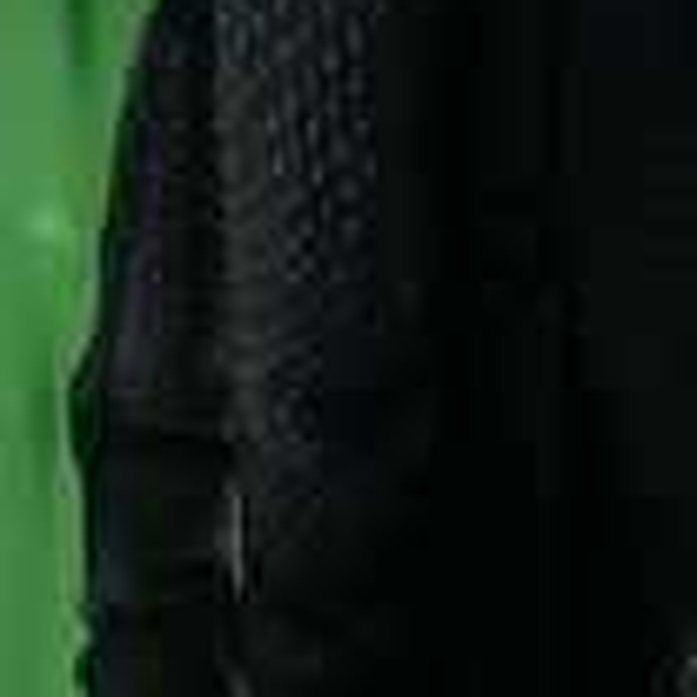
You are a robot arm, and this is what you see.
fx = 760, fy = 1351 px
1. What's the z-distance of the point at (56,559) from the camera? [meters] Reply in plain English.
In camera coordinates, the point at (56,559) has a depth of 1.40 meters.
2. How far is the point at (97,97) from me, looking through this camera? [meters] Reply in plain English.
The estimated depth of the point at (97,97) from the camera is 1.23 meters.
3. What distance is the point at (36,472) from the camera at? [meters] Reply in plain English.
The depth at the point at (36,472) is 1.35 meters.
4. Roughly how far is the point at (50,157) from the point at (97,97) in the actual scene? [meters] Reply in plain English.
The distance separating the point at (50,157) and the point at (97,97) is roughly 0.09 meters.
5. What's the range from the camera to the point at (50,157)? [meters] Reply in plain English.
The point at (50,157) is at a depth of 1.22 meters.
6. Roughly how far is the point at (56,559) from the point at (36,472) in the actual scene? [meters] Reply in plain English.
The point at (36,472) lies at a distance from the point at (56,559) of about 0.11 meters.
